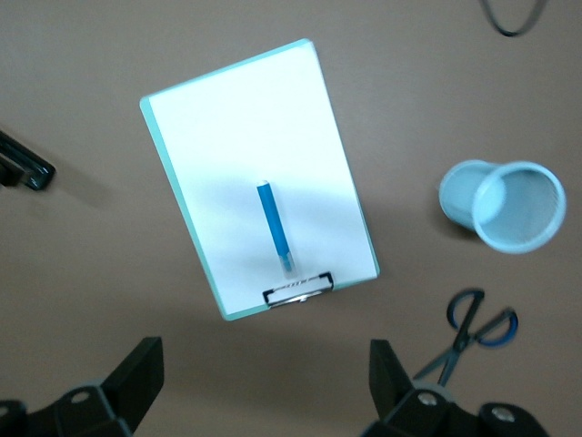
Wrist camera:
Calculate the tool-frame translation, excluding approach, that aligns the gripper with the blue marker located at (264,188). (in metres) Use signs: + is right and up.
[-0.022, 0.066]
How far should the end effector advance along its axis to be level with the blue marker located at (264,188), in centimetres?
28.3
